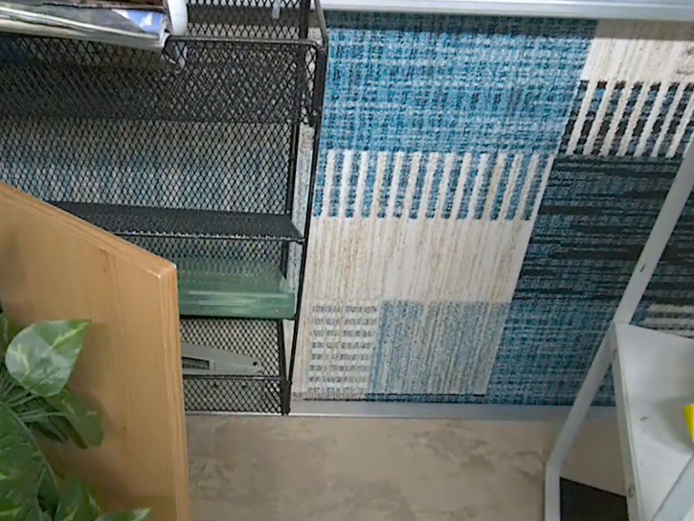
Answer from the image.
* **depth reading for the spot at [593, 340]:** 719 mm
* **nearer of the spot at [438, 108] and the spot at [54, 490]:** the spot at [54, 490]
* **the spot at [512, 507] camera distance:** 598 mm
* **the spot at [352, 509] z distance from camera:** 570 mm
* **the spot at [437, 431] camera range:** 669 mm
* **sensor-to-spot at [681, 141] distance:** 619 mm
